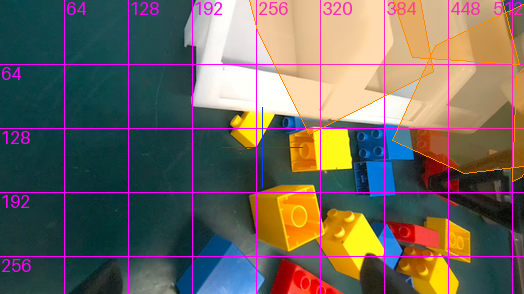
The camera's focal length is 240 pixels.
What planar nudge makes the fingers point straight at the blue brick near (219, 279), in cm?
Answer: left 1.1 cm, down 4.9 cm
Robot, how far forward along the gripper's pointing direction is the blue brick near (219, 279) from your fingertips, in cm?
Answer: 2.5 cm
